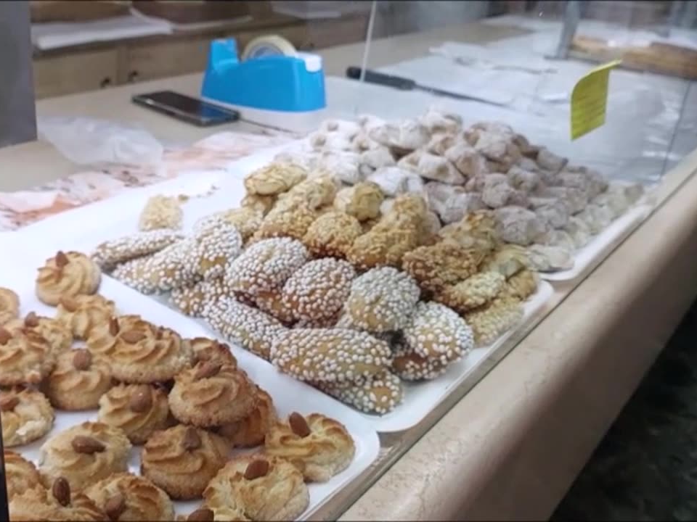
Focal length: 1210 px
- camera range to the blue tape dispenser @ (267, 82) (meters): 1.7
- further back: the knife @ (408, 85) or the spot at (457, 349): knife @ (408, 85)
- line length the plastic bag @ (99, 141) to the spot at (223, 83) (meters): 0.3
